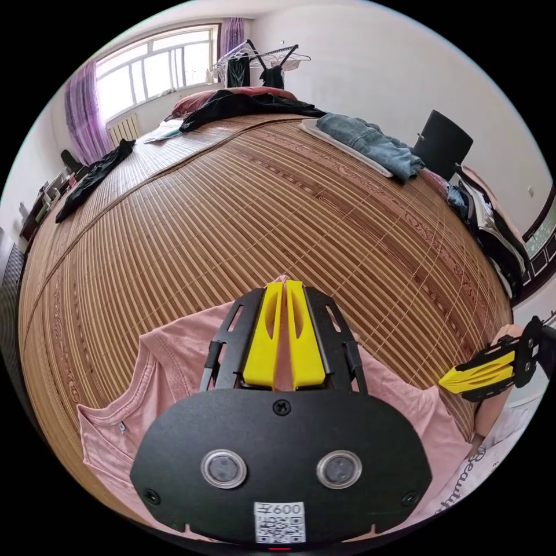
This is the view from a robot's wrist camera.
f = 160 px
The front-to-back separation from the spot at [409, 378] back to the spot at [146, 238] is 3.5 in.
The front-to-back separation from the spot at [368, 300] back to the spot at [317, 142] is 9.0 in.
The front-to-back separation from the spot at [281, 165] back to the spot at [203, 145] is 3.5 in.
